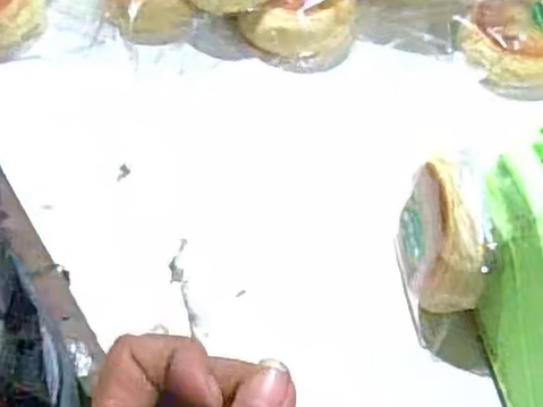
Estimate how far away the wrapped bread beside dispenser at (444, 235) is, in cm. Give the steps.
Opposite edges: (446, 158), (446, 314)
Physical size: about 9.4 cm
Size in pixels = 314 - 158 = 156 px
Focal length: about 760 px
Depth = focal length * physical size / size in pixels = 760 * 9.4 / 156 = 45.8 cm
